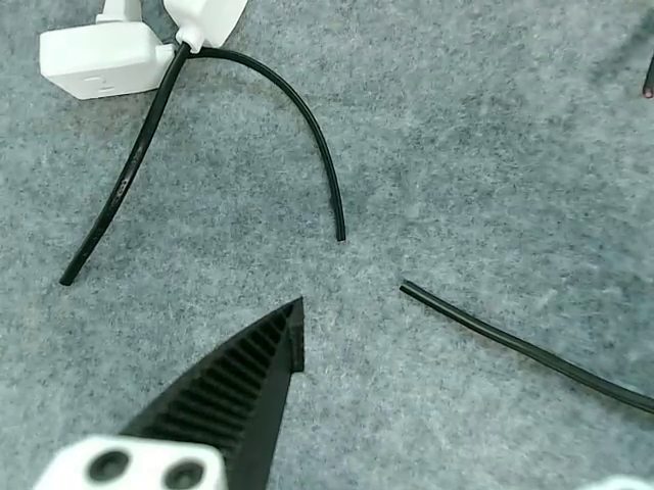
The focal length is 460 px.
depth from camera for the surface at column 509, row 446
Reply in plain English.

From the lens, the surface at column 509, row 446 is about 179 millimetres away.

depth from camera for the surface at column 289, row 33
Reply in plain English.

From the lens, the surface at column 289, row 33 is about 209 millimetres away.

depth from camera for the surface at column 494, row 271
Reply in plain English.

From the lens, the surface at column 494, row 271 is about 185 millimetres away.

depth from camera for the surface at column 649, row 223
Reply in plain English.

From the lens, the surface at column 649, row 223 is about 177 millimetres away.

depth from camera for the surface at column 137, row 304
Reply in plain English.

From the lens, the surface at column 137, row 304 is about 212 millimetres away.

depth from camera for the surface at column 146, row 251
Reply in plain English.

From the lens, the surface at column 146, row 251 is about 213 millimetres away.

